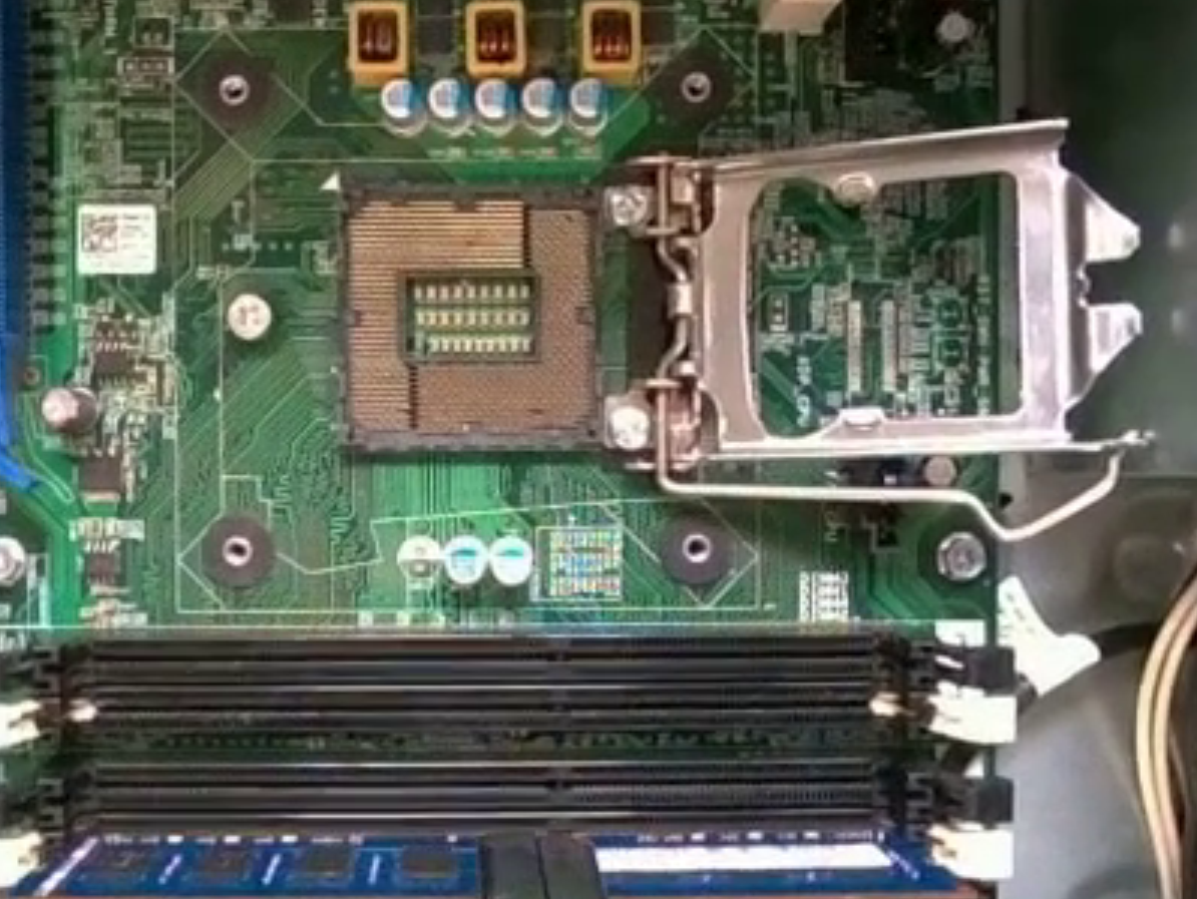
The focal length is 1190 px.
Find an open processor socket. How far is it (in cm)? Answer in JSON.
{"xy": [470, 314], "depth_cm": 19.3}
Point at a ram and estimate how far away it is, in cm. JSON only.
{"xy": [272, 870], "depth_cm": 17.9}
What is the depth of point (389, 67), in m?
0.187
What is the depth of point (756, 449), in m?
0.184
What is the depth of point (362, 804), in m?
0.190
